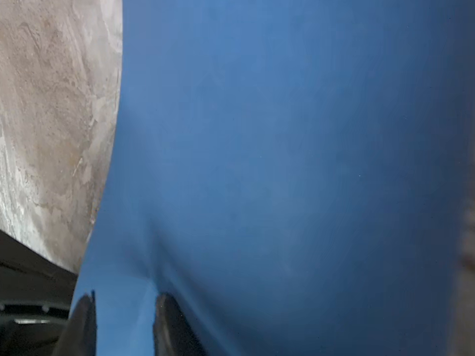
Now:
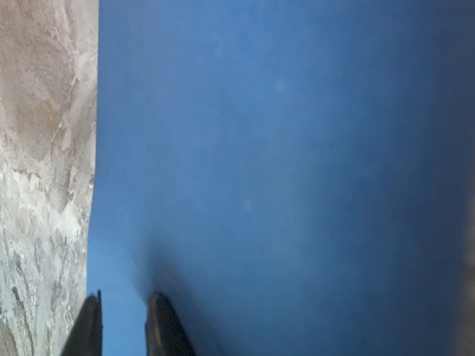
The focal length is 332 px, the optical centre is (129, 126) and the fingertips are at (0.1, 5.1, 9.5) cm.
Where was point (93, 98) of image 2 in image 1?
[111, 136]
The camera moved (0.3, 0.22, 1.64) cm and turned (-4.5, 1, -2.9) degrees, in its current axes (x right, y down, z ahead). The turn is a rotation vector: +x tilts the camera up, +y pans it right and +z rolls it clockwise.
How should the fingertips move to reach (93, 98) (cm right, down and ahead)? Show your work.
Match in image 1: (111, 136)
Lens distortion: small
Without the rotation = (111, 136) rotated by (4.5, -1, 2.9) degrees = (105, 109)
Disparity in x = 105 - 93 = 12 px
Pixels from centre = 105 - 129 = -24 px
Depth = (focal length * move right - pixels from centre * move ahead) / disparity = (332 * 0.3 - (-24) * 1.64) / 12 = (99.6 - (-39.36)) / 12 = 138.96 / 12 = 11.6 cm
Right of the camera = (x - centre x) * depth / focal length = (93 - 129) * 11.6 / 332 = -1.3 cm
Down from the camera = (y - centre y) * depth / focal length = (98 - 126) * 11.6 / 332 = -1.0 cm
Offset = (right, down, depth) - fingertips = (-1.3, -1.0, 11.6) - (0.1, 5.1, 9.5) = (-1.4, -6.1, 2.1) cm
Is that point where the fingertips would close? no
